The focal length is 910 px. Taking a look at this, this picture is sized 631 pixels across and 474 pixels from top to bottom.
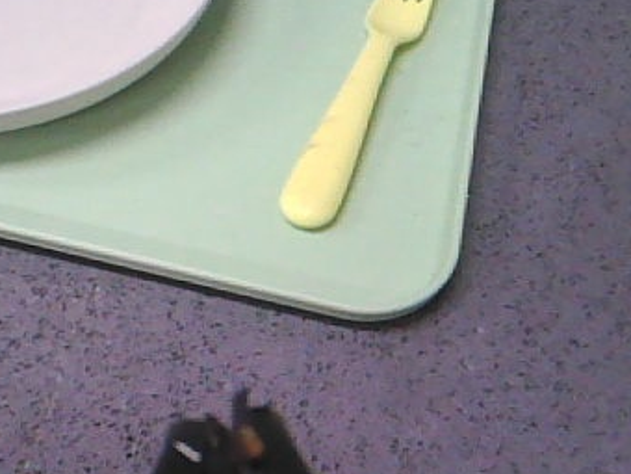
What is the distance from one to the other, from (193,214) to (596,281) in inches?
5.75

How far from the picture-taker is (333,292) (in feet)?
1.056

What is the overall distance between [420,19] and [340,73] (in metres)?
0.047

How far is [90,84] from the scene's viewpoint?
333 mm

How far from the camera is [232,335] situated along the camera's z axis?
1.021ft

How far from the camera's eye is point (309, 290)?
0.322m

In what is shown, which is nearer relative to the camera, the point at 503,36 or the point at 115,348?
the point at 115,348

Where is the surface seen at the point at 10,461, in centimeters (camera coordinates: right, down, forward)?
(-9.5, 7.0, 27.7)

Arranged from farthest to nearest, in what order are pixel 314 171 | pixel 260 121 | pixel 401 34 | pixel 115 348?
1. pixel 401 34
2. pixel 260 121
3. pixel 314 171
4. pixel 115 348

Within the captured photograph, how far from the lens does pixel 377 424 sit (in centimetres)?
29.7

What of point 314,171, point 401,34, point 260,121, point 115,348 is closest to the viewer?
point 115,348

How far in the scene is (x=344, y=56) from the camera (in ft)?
1.295

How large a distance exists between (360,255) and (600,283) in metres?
0.084

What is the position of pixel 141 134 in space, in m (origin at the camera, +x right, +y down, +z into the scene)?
(-0.069, -0.041, 0.358)

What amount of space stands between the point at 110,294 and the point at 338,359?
0.271 feet

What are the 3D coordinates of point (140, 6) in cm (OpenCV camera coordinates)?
(-7.7, -10.1, 39.7)

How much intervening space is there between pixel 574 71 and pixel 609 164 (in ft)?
0.169

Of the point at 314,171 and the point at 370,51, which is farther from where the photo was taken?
the point at 370,51

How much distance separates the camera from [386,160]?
36.3 cm

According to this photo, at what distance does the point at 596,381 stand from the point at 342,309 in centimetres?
8.7

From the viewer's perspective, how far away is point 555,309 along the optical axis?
1.084 feet

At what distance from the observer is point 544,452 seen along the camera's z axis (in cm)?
29.8

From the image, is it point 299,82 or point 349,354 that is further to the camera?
point 299,82
